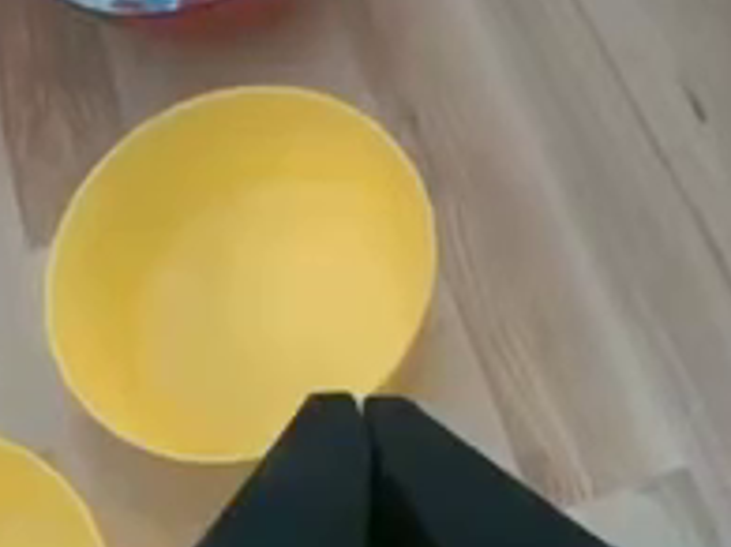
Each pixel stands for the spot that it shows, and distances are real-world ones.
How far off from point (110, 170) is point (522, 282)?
13.3cm

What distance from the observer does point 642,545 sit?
0.348m

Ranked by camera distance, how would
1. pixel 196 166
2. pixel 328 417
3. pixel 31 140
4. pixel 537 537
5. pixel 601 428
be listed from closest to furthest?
pixel 537 537 → pixel 328 417 → pixel 601 428 → pixel 196 166 → pixel 31 140

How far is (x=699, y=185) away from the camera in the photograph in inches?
15.19

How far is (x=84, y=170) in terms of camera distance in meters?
0.434

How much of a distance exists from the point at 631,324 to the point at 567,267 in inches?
1.02

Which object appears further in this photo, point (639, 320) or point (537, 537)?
point (639, 320)

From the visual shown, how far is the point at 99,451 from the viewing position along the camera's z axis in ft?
1.278

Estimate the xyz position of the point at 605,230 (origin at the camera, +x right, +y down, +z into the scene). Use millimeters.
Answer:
(73, -14, 386)

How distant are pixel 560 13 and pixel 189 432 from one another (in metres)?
0.188

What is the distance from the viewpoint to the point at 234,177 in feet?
1.310

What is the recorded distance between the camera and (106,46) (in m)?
0.454

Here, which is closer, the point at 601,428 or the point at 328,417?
the point at 328,417

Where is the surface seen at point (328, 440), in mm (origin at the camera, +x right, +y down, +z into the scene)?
(-3, 13, 95)

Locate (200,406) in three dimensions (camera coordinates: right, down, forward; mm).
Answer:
(-53, 42, 384)

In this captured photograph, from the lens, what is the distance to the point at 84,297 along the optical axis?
0.373 m

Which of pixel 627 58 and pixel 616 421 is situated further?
pixel 627 58

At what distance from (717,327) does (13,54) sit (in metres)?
0.277

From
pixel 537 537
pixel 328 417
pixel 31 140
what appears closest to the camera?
pixel 537 537

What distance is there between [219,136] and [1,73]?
0.401 ft

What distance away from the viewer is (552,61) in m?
0.413

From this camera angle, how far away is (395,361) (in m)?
0.345
